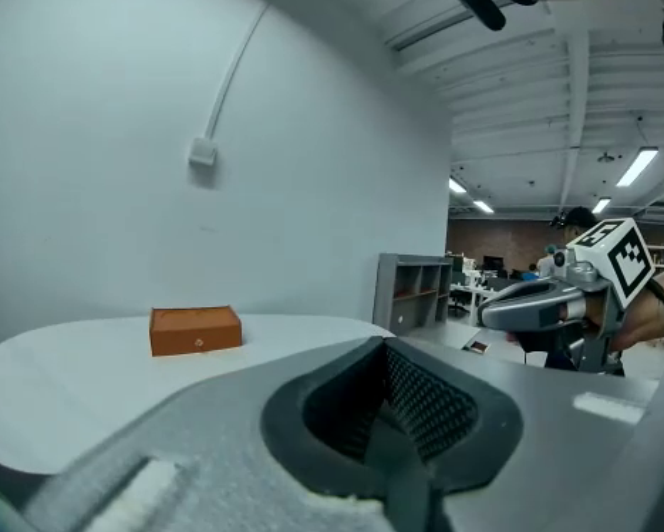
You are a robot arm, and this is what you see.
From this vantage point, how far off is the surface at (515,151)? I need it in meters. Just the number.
1.936

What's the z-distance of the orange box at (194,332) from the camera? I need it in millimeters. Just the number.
546

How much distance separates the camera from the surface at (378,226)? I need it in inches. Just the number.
50.7

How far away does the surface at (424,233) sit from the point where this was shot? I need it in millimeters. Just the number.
1620

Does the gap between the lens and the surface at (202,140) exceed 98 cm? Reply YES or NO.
NO.

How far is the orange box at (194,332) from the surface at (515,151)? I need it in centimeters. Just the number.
352.0

